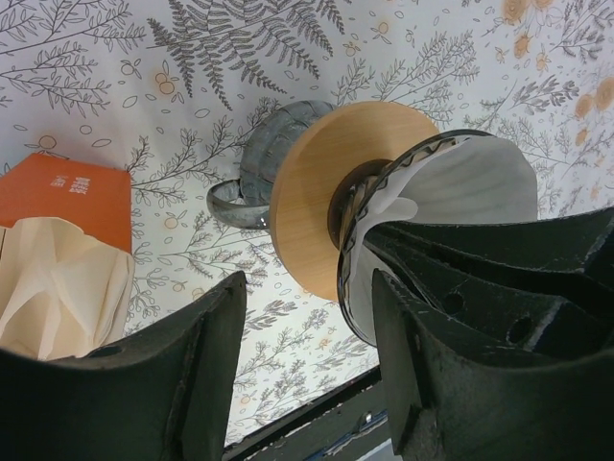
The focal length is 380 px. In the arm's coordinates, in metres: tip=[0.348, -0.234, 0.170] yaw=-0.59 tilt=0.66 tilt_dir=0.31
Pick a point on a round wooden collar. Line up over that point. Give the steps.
Round wooden collar: pixel (359, 133)
Spot straight below the gripper: (218, 191)
Gap right in the image ≈ 0.057 m
Gap up in the image ≈ 0.049 m
Image right, in the arm's axes = (cos(yaw), sin(yaw)) = (cos(-0.59), sin(-0.59)) = (0.831, -0.556)
Image up, in the arm's axes = (-sin(yaw), cos(yaw)) = (0.556, 0.831)
Move = gap right · image right + gap up · image up = 0.057 · (0.831, -0.556) + 0.049 · (0.556, 0.831) = (0.075, 0.009) m
Goal = tip + move = (0.348, -0.234) + (0.075, 0.009) = (0.423, -0.225) m
Length of the move = √(0.075² + 0.009²) = 0.076 m
Already lined up (within 0.02 m)? 0.076 ≥ 0.02, so no
